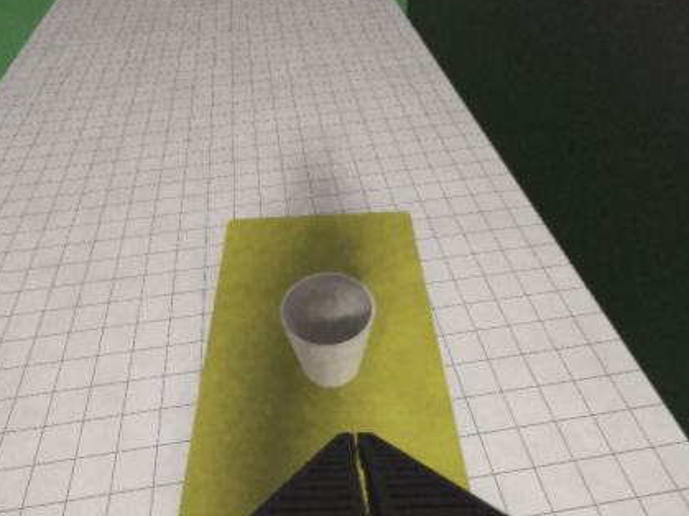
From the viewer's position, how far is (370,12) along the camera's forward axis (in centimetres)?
113.6

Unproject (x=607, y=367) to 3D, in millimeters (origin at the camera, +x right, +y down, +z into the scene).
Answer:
(261, 109, 481)

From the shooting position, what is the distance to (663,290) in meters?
0.722

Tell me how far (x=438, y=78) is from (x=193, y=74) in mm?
470

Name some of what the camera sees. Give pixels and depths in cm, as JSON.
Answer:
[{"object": "cup", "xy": [328, 322], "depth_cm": 48.9}]

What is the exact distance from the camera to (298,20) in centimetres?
111.2

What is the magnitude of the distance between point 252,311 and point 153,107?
0.515m

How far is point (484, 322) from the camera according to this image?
52.0 centimetres

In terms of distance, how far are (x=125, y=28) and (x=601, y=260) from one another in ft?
3.671

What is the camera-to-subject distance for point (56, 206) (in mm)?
668

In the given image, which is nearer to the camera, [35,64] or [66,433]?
[66,433]

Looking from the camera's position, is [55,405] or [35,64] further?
[35,64]

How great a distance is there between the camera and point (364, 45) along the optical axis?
101.2 cm

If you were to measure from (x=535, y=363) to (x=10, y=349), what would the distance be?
1.799ft

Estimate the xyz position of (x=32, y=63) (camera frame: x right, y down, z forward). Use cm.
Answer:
(-64.7, -40.3, 98.8)

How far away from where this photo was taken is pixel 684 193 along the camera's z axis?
0.663 m

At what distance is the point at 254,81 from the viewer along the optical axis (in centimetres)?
91.2
